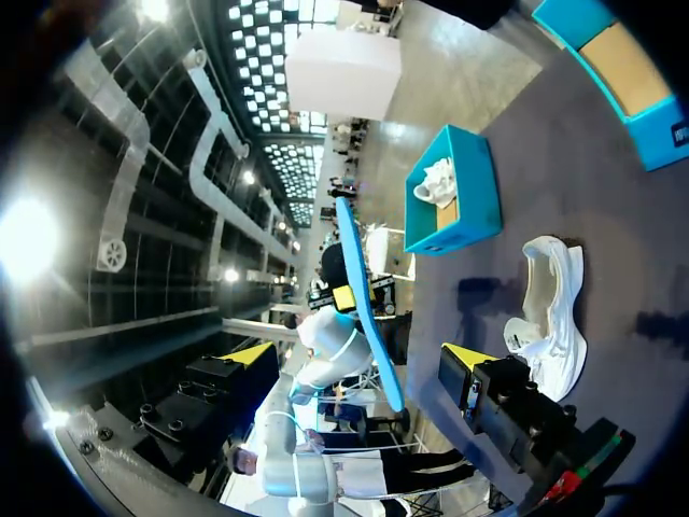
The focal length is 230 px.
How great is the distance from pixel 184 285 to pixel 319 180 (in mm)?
5538

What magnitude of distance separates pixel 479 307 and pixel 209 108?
6669 millimetres

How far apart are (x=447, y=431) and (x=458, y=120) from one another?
2.63m

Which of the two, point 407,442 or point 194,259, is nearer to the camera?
point 407,442

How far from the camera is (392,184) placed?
4.34 metres

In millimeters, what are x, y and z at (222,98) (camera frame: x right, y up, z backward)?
(-3836, 4648, -4163)

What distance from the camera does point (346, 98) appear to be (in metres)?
4.75

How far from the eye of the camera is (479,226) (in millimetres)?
476

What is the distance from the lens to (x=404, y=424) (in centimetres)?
253.9

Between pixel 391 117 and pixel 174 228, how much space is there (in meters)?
5.78

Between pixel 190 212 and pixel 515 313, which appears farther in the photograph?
pixel 190 212

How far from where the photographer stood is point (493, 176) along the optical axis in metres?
0.50

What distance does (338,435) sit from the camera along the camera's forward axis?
252.1cm

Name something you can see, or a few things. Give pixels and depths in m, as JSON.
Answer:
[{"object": "insole", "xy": [366, 312], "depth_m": 0.225}]

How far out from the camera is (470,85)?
1571 mm

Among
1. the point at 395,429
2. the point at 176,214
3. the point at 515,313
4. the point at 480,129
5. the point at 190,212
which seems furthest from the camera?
the point at 190,212

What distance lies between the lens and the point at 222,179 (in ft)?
18.00

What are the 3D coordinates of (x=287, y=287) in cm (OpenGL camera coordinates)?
(-257.9, -80.0, -786.7)
